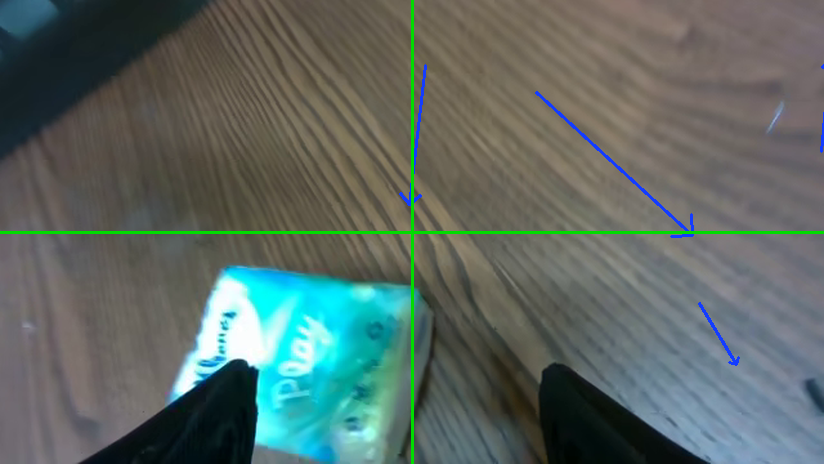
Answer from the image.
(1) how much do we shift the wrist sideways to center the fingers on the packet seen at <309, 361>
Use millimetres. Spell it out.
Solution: Left twenty-nine millimetres.
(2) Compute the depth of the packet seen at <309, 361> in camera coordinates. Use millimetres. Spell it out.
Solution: One hundred twenty-two millimetres.
